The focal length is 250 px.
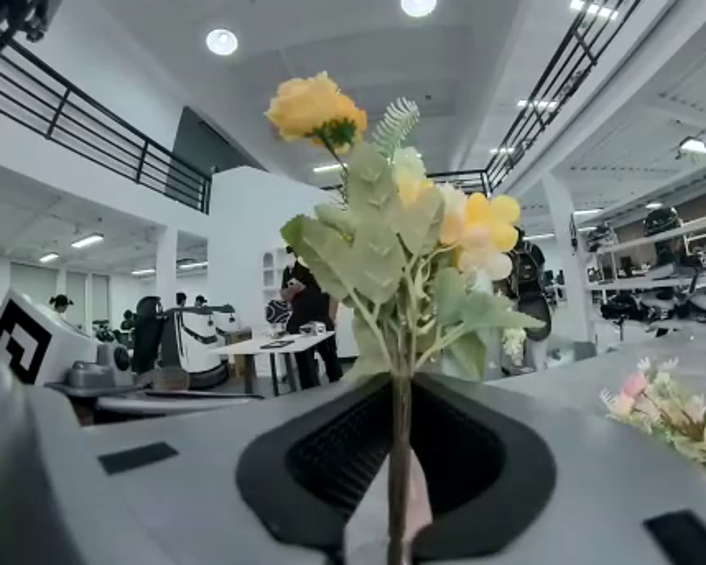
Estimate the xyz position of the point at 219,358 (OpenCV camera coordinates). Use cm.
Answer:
(-185.2, 105.6, 336.9)

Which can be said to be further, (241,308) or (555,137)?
(241,308)

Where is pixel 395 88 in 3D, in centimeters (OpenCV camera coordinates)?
(71.2, -392.1, 410.7)

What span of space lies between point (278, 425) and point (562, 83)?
12.630ft

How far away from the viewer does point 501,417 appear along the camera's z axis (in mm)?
63

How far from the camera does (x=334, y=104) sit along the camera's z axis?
106mm

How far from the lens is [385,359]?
0.110 metres

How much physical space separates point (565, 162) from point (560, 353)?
2403mm

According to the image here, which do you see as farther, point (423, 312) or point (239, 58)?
point (239, 58)

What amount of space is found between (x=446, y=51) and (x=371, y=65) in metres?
1.417

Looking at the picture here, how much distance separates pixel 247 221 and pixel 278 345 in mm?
3065

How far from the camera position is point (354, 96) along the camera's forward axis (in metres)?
4.423

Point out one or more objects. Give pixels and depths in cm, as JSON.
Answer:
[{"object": "yellow flowers", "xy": [402, 229], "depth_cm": 10.3}]

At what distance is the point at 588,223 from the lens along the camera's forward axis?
206.5 centimetres

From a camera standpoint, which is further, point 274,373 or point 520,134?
point 520,134

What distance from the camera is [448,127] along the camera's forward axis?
15.879ft

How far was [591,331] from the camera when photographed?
2138 millimetres

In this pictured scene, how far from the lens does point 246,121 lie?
194.38 inches
